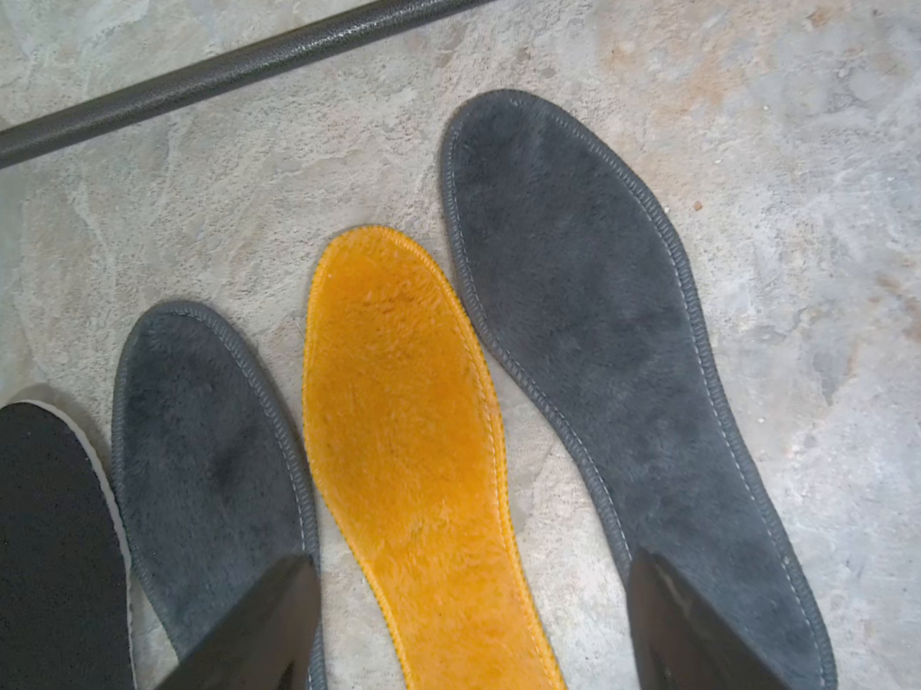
Prompt: Is the black insole at (42, 555) positioned to the left or right of the gripper in this frame? Answer in a sentence.
Response: It's left for the black insole at (42, 555).

Prompt: How far is the black insole at (42, 555) beyond where the jaws currently end, along the gripper axis, in meters? Tell me briefly.
Response: Something like 0.072 m.

